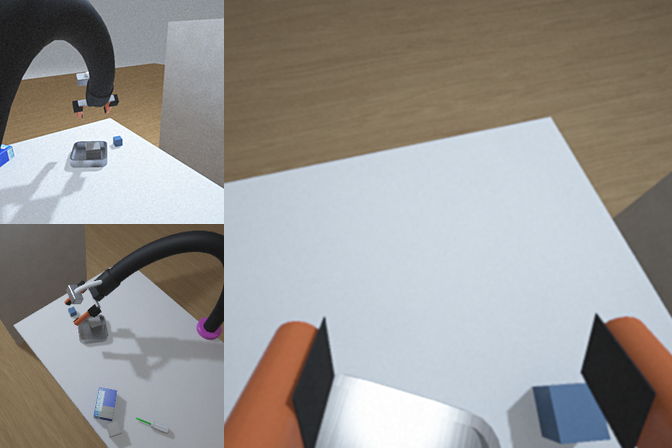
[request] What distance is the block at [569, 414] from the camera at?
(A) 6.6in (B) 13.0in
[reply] (A)
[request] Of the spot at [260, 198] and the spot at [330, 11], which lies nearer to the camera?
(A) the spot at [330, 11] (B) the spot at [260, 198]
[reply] (B)
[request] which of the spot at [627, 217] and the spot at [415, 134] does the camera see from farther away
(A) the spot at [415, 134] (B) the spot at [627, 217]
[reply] (A)
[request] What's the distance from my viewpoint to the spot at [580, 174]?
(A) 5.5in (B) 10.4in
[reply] (B)
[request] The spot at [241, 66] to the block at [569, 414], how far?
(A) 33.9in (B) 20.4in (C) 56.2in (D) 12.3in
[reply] (C)
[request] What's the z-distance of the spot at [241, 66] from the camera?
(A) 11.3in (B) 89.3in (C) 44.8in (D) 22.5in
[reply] (C)
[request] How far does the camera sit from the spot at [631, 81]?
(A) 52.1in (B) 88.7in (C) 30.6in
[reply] (A)
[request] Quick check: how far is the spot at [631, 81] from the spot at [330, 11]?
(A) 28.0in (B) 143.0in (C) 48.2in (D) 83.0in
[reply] (C)
